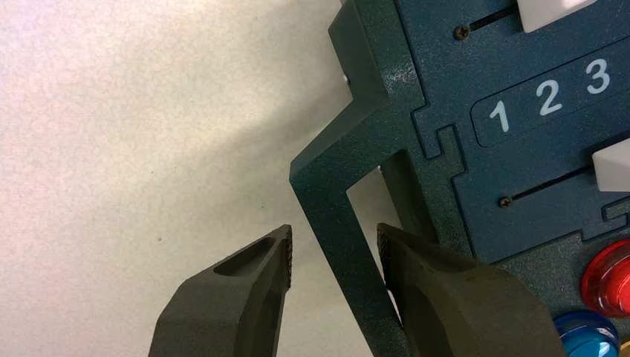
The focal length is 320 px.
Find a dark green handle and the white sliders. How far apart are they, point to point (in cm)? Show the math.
Dark green handle: at (342, 246), depth: about 10.7 cm
White sliders: at (615, 166), depth: about 9.4 cm
Difference in the image plane: about 8.4 cm
Depth difference = 10.7 - 9.4 = 1.3 cm
Total distance = sqrt(difference in the image plane^2 + depth difference^2) = sqrt(8.4^2 + 1.3^2) = 8.5 cm
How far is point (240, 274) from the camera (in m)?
0.089
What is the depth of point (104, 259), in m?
0.202
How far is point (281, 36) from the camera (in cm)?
17.1
